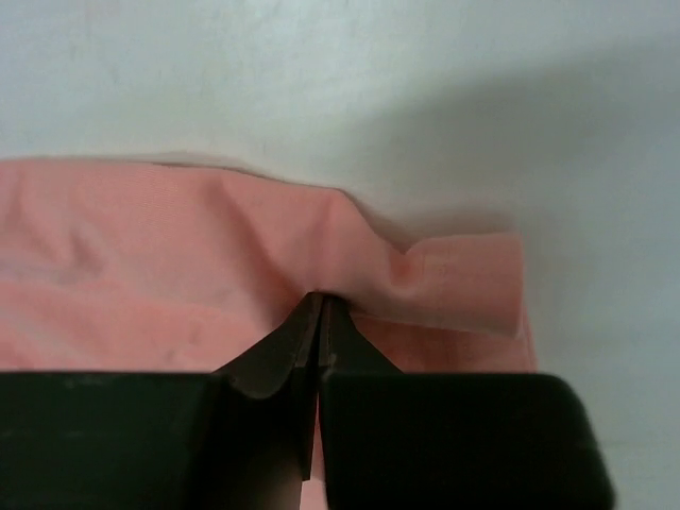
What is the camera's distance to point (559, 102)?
110mm

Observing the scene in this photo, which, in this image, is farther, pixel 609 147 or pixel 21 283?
pixel 21 283

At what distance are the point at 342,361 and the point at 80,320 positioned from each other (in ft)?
0.500

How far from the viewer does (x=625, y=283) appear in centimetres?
12.7

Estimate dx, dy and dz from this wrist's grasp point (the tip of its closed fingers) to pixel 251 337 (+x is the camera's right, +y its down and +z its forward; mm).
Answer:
(-29, 14, 16)

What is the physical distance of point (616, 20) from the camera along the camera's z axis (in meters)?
0.100

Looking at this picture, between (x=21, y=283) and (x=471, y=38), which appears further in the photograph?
(x=21, y=283)

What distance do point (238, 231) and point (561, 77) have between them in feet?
0.351

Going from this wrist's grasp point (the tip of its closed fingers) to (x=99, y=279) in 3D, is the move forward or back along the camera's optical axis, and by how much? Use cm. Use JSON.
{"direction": "forward", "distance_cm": 2.2}

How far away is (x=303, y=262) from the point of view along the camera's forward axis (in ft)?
0.466

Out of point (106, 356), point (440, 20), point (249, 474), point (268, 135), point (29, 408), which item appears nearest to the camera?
point (29, 408)

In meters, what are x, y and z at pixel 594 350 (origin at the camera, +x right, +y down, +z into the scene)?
(0.086, 0.030, 0.139)

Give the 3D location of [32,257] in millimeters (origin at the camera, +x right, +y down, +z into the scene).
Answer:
(-129, -2, 172)

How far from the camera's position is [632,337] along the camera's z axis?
0.442 feet

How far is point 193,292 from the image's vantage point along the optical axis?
0.163m

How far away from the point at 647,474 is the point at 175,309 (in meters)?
0.196

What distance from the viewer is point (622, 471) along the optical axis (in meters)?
0.160

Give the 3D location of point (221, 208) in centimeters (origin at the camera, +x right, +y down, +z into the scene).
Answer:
(-4.1, -1.8, 14.3)

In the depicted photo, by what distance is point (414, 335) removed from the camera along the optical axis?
14.3cm

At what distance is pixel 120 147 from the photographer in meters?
0.141

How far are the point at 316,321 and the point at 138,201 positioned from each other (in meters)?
0.083

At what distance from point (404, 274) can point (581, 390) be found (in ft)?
0.263

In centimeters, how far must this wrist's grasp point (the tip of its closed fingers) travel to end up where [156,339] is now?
8.1

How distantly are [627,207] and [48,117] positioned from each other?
187mm

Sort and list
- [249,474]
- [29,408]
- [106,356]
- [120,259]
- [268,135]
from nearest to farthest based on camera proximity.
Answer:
[29,408] → [249,474] → [268,135] → [120,259] → [106,356]

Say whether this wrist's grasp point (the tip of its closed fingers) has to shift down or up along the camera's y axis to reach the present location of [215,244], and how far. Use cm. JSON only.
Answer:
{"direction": "up", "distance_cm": 2.2}

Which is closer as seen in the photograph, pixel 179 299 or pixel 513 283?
pixel 513 283
